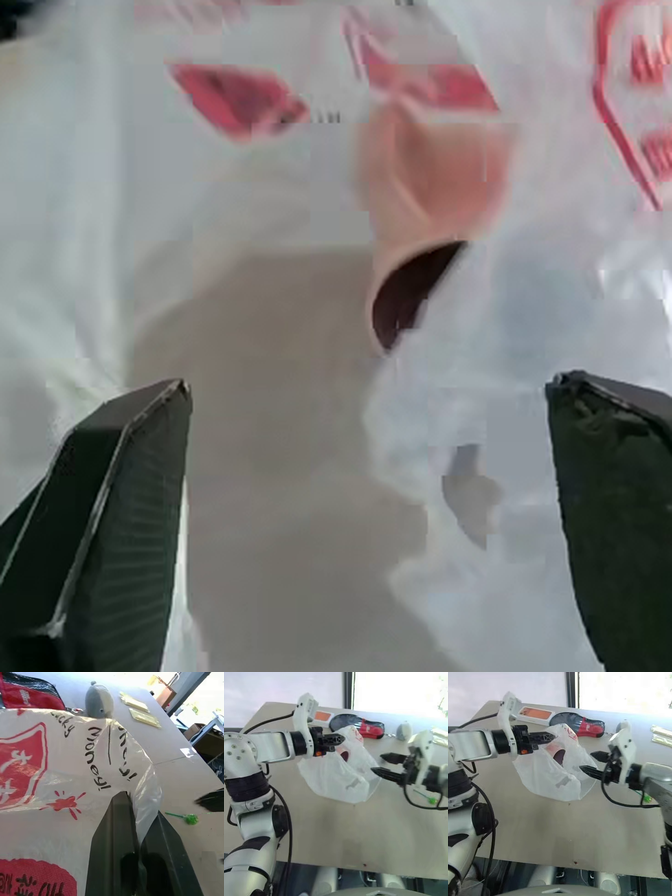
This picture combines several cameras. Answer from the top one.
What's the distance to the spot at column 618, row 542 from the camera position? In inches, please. 3
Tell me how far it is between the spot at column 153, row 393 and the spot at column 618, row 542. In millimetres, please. 57
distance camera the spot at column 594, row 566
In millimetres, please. 86
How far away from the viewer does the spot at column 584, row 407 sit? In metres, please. 0.09
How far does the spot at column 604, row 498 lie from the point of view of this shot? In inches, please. 3
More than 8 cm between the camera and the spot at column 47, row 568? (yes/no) No
